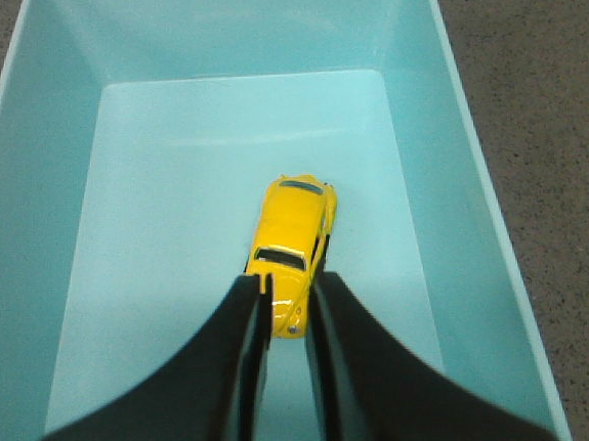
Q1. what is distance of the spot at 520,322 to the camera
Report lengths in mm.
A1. 201

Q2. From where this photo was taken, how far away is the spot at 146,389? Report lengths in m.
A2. 0.07

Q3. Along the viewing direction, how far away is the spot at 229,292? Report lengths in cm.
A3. 11

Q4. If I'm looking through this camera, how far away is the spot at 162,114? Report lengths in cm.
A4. 37

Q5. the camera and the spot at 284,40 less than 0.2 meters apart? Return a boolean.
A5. False

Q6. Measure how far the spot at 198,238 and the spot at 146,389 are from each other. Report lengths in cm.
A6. 26

